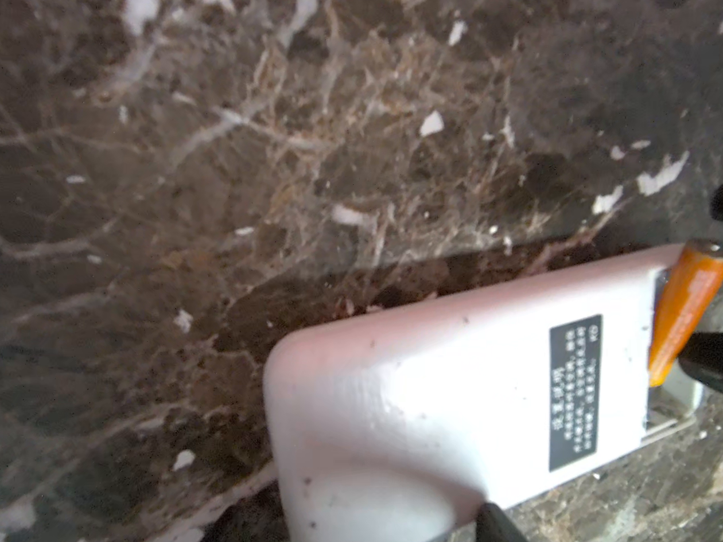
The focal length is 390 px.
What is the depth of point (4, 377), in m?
0.08
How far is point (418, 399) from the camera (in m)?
0.09
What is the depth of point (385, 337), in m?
0.08
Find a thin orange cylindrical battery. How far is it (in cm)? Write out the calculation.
Position in the image: (704, 262)
Edge pixels: (659, 299), (698, 322)
Size in pixels = √((698 − 659)² + (322 − 299)²) = 45 px
Real size ≈ 1.2 cm
Depth = focal length × real size ÷ size in pixels = 390 × 1.2 ÷ 45 = 10.4 cm
